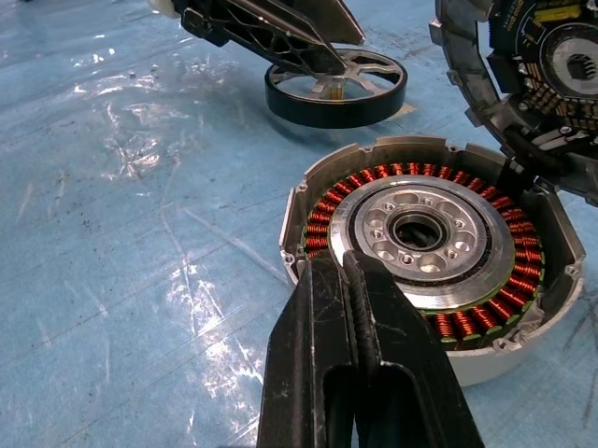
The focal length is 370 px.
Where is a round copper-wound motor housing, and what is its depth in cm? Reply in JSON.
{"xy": [476, 364], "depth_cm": 9.7}
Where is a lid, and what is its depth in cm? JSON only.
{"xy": [533, 91], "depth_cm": 10.9}
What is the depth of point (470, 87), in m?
0.125
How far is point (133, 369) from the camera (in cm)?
13.2
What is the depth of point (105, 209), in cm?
19.2
